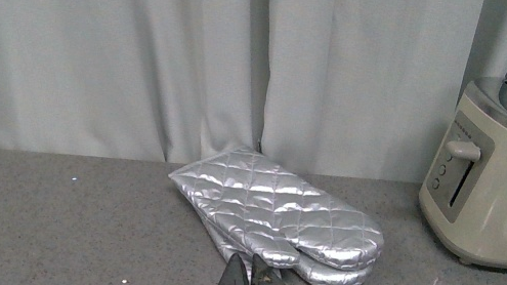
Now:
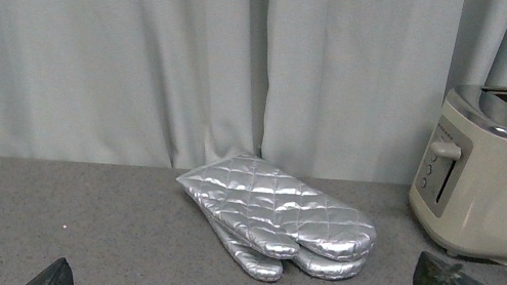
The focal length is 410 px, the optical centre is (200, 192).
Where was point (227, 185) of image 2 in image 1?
[223, 182]
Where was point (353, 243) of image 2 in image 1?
[359, 251]
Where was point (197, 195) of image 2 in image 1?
[190, 194]
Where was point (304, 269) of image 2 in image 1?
[305, 277]
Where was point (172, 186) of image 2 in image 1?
[165, 182]
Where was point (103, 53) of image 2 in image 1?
[91, 38]
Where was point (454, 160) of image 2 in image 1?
[472, 161]
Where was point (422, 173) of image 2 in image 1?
[435, 173]
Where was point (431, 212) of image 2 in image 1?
[444, 216]
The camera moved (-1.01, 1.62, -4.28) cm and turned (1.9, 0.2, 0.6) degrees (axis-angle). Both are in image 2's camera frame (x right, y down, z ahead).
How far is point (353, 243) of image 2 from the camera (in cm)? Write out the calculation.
Same point in image 1: (359, 251)
Lens distortion: small
Without the rotation = (359, 251) rotated by (-1.9, -0.2, -0.6) degrees = (359, 263)
Disparity in y = 263 - 243 = 20 px
Pixels from centre = 263 - 192 = 71 px
Depth = (focal length * move down - pixels from centre * move ahead) / disparity = (410 * 1.62 - 71 * (-4.28)) / 20 = (664.2 - (-303.88)) / 20 = 968.08 / 20 = 48.4 cm
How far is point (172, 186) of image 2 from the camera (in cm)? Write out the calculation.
Same point in image 1: (165, 182)
Lens distortion: small
Without the rotation = (165, 182) rotated by (-1.9, -0.2, -0.6) degrees = (164, 196)
Disparity in y = 196 - 186 = 10 px
Pixels from centre = 196 - 192 = 4 px
Depth = (focal length * move down - pixels from centre * move ahead) / disparity = (410 * 1.62 - 4 * (-4.28)) / 10 = (664.2 - (-17.12)) / 10 = 681.32 / 10 = 68.1 cm
